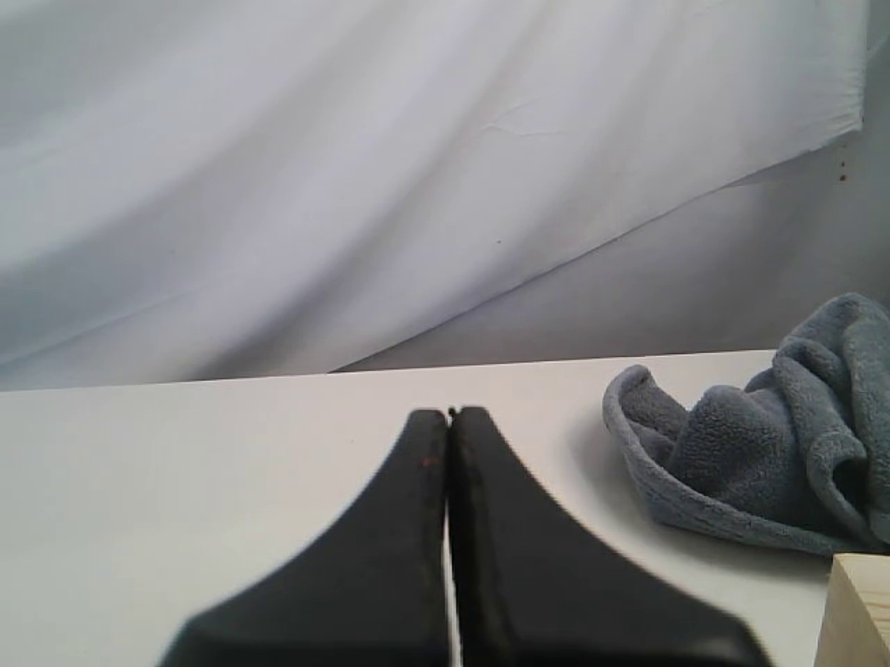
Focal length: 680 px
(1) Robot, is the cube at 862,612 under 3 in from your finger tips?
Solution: No
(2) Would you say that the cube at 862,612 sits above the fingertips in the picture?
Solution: No.
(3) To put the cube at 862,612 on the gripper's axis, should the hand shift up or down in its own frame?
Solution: Move down.
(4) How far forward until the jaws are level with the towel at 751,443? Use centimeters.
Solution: It's 18.7 cm.
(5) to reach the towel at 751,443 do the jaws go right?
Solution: Yes
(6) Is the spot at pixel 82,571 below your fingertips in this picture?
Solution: Yes.
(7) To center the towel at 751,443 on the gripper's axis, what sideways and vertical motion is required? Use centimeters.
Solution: It's 14.7 cm right and 10.9 cm down.
